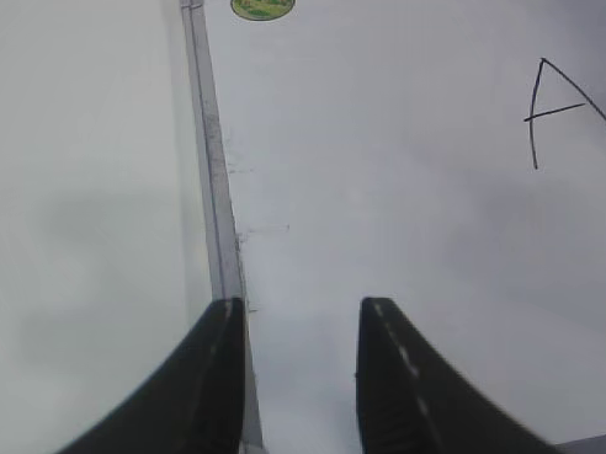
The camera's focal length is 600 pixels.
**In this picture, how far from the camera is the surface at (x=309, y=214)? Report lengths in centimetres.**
Roughly 37.0 cm

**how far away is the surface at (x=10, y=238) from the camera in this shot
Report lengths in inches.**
Roughly 14.6 in

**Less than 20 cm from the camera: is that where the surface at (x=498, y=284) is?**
No

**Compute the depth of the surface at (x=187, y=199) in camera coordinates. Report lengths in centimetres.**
Roughly 38.2 cm

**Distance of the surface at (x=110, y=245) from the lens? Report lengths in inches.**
Roughly 14.4 in

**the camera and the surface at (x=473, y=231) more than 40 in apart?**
No

